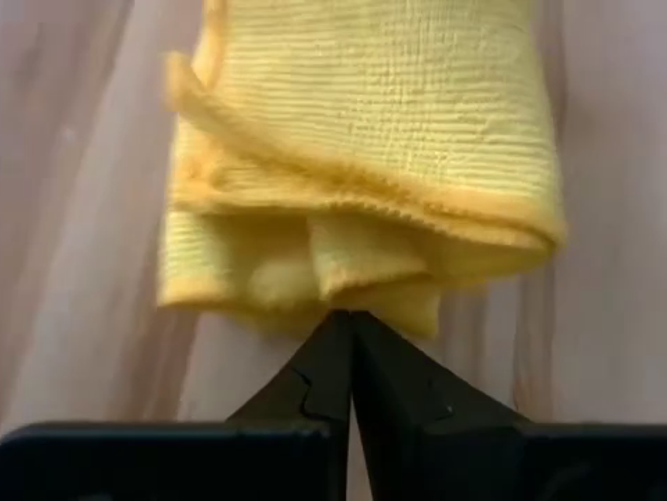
camera to the yellow towel at 348,295 distance pls
A rough figure will do.

100 mm.

camera to the surface at 263,329 distance pls
A rough figure will do.

123 mm.

camera to the surface at 584,174 distance pls
A rough figure will do.

141 mm.

camera to the surface at 216,85 distance pls
A rough figure will do.

99 mm.

camera to the surface at 509,404 distance pls
A rough figure will do.

125 mm.

camera to the surface at 257,35 distance pls
A rough figure will do.

101 mm.

What distance separates the surface at 648,375 from the camera? A rough figure will do.

129 mm.

